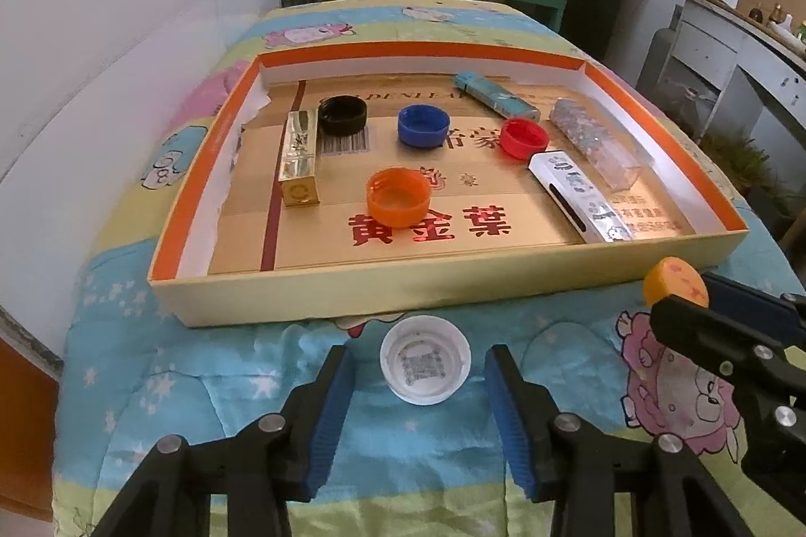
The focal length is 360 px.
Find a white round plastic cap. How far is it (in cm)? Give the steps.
Position in the image: (423, 352)
Edge pixels: (392, 327), (456, 390)
Apparent size = √((456 − 392)² + (390 − 327)²) = 90 px
Physical size ≈ 3.1 cm
Depth = focal length × physical size ÷ apparent size = 360 × 3.1 ÷ 90 = 12.4 cm
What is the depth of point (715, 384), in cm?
12.0
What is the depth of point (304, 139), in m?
0.17
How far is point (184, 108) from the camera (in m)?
0.25
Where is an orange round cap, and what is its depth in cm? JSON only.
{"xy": [672, 276], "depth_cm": 11.1}
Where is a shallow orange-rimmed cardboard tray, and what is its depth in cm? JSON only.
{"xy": [303, 290], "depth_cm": 11.3}
